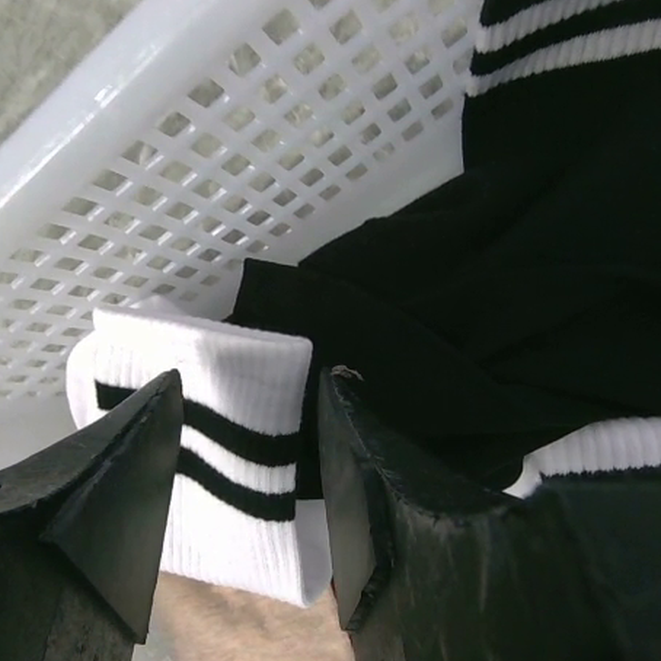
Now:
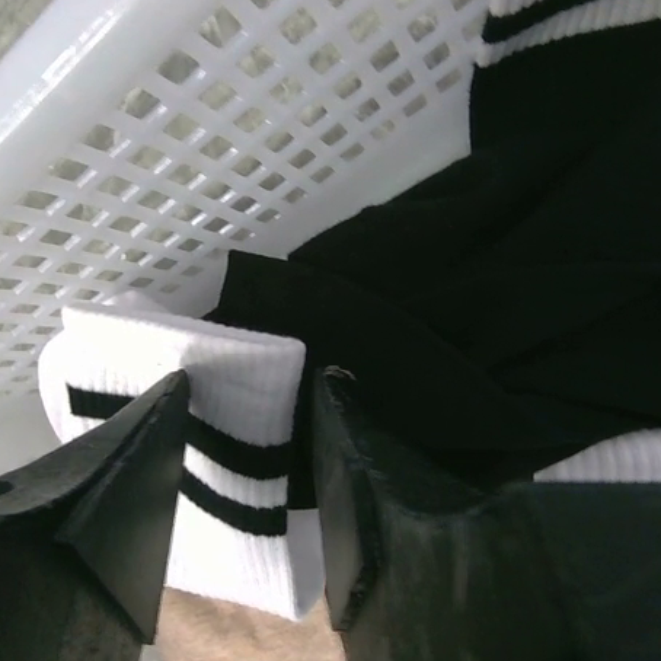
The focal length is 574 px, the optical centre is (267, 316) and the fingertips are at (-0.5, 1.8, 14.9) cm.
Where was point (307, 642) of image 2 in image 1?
[314, 632]
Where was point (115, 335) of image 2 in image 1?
[141, 334]
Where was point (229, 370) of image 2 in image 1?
[242, 366]
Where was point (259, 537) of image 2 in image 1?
[269, 523]
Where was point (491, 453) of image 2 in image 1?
[482, 439]
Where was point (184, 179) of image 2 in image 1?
[207, 193]
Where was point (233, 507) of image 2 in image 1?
[245, 493]
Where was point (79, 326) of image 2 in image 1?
[108, 326]
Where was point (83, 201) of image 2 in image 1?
[119, 209]
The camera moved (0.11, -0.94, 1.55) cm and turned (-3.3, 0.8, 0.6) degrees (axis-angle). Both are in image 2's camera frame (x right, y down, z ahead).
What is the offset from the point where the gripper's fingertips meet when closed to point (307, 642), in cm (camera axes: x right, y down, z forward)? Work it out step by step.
Same point in image 1: (314, 632)
Lens distortion: small
Corrected for the turn = (314, 632) rotated by (3.3, -0.8, -0.6) degrees = (308, 589)
Parallax in y = 589 - 642 = -53 px
Pixels from centre = 589 - 316 = 273 px
Depth = (focal length * move down - pixels from centre * move ahead) / parallax = (574 * (-0.94) - 273 * 1.55) / (-53) = (-539.56 - 423.15) / (-53) = -962.71 / (-53) = 18.2 cm
Right of the camera ~ 1.3 cm
Down from the camera ~ 10.5 cm
From the fingertips = (right, down, depth) - fingertips = (1.3, 10.5, 18.2) - (-0.5, 1.8, 14.9) = (1.8, 8.7, 3.3) cm
Between the fingers? no
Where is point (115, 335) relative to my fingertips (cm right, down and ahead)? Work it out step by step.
Same point in image 1: (141, 334)
Lens distortion: small
Corrected for the turn = (141, 334) rotated by (3.3, -0.8, -0.6) degrees = (133, 302)
Parallax in y = 302 - 335 = -33 px
Pixels from centre = 302 - 316 = -14 px
Depth = (focal length * move down - pixels from centre * move ahead) / parallax = (574 * (-0.94) - (-14) * 1.55) / (-33) = (-539.56 - (-21.7)) / (-33) = -517.86 / (-33) = 15.7 cm
Right of the camera = (x - centre x) * depth / focal length = (115 - 267) * 15.7 / 574 = -4.2 cm
Down from the camera = (y - centre y) * depth / focal length = (335 - 316) * 15.7 / 574 = 0.5 cm
From the fingertips = (right, down, depth) - fingertips = (-4.2, 0.5, 15.7) - (-0.5, 1.8, 14.9) = (-3.7, -1.3, 0.8) cm
Between the fingers? maybe
